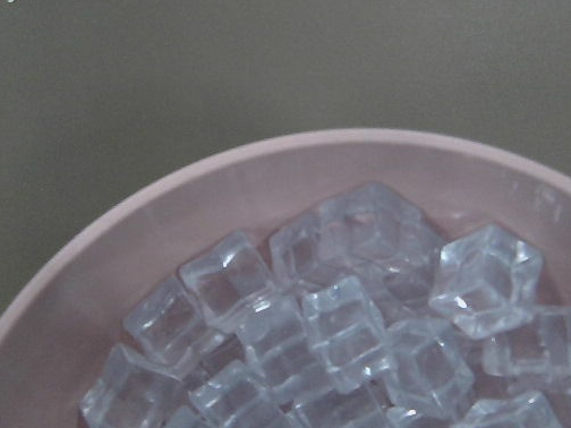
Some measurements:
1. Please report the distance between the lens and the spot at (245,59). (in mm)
~229 millimetres.
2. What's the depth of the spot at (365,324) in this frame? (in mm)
~172 millimetres.
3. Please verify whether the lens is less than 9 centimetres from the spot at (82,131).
Nope.
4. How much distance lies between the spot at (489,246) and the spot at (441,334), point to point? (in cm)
~3.2 centimetres.
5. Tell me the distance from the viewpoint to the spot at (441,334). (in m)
~0.170 metres.
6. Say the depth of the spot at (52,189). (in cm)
~21.7 centimetres.
